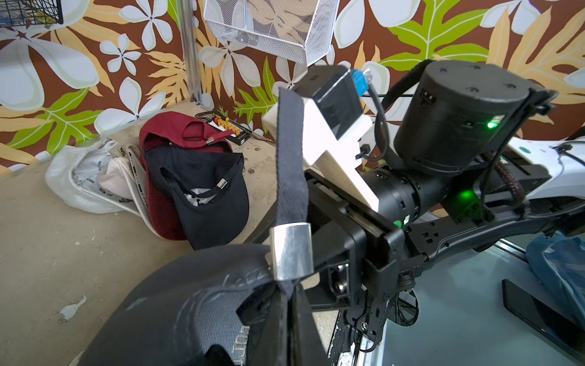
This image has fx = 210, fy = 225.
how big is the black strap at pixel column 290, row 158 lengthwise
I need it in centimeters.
5.4 cm.

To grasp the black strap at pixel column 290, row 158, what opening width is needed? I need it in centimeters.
1.2 cm.

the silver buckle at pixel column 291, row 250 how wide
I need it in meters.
0.018 m.

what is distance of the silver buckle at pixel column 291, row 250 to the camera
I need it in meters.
0.086 m.

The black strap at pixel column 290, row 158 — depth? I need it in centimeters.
8.8 cm.

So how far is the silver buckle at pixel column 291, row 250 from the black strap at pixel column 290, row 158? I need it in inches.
1.4 in.

